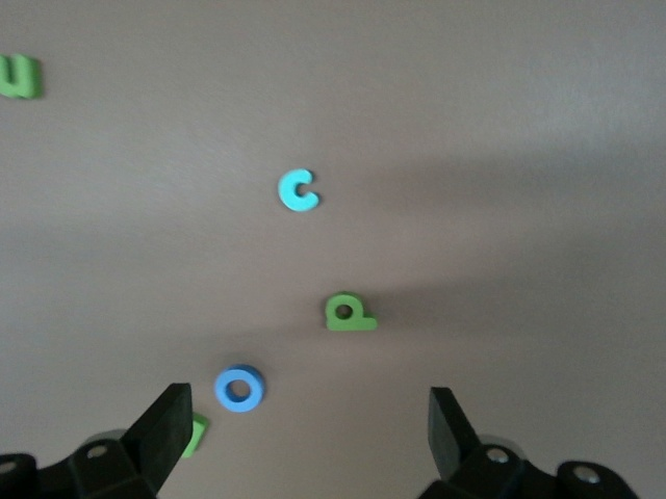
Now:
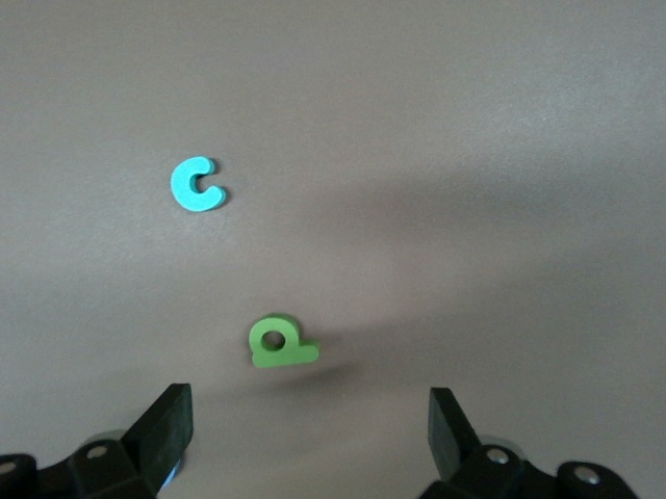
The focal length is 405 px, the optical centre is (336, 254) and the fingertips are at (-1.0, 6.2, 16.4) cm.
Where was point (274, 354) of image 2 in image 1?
[343, 322]
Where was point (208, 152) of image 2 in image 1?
[308, 165]
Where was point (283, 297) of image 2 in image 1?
[355, 279]
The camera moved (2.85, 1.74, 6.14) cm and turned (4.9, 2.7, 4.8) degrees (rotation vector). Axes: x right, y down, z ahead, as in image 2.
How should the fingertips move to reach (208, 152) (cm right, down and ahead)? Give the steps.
In image 1: (308, 165)
Lens distortion: small
With the camera's turn undone = (308, 165) rotated by (-4.9, -2.7, -4.8) degrees = (283, 204)
Disparity in x = 283 - 208 = 75 px
Pixels from centre = 283 - 336 = -53 px
Depth = (focal length * move right - pixels from centre * move ahead) / disparity = (405 * 2.85 - (-53) * 6.14) / 75 = (1154.25 - (-325.42)) / 75 = 1479.67 / 75 = 19.7 cm
Right of the camera = (x - centre x) * depth / focal length = (208 - 336) * 19.7 / 405 = -6.2 cm
Down from the camera = (y - centre y) * depth / focal length = (152 - 254) * 19.7 / 405 = -5.0 cm
Offset = (right, down, depth) - fingertips = (-6.2, -5.0, 19.7) - (-1.0, 6.2, 16.4) = (-5.2, -11.2, 3.3) cm
Would closing now pinch that exact spot? no
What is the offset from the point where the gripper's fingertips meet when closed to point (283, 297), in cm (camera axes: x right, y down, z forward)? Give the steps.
In image 1: (355, 279)
Lens distortion: small
With the camera's turn undone = (355, 279) rotated by (-4.9, -2.7, -4.8) degrees = (339, 313)
Disparity in x = 339 - 283 = 56 px
Pixels from centre = 339 - 336 = 3 px
Depth = (focal length * move right - pixels from centre * move ahead) / disparity = (405 * 2.85 - 3 * 6.14) / 56 = (1154.25 - 18.42) / 56 = 1135.83 / 56 = 20.3 cm
Right of the camera = (x - centre x) * depth / focal length = (283 - 336) * 20.3 / 405 = -2.7 cm
Down from the camera = (y - centre y) * depth / focal length = (297 - 254) * 20.3 / 405 = 2.2 cm
Offset = (right, down, depth) - fingertips = (-2.7, 2.2, 20.3) - (-1.0, 6.2, 16.4) = (-1.7, -4.0, 3.9) cm
Would closing now pinch that exact spot? no
